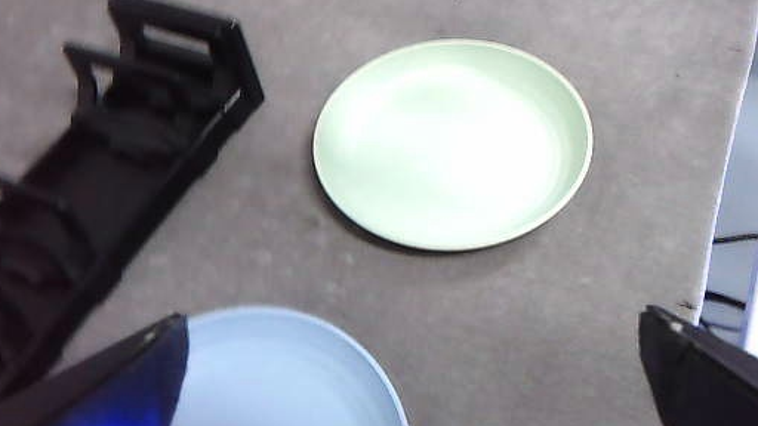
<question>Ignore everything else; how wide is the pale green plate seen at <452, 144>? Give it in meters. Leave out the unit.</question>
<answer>0.200</answer>
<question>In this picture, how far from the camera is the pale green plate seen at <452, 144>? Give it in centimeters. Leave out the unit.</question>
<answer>50.6</answer>
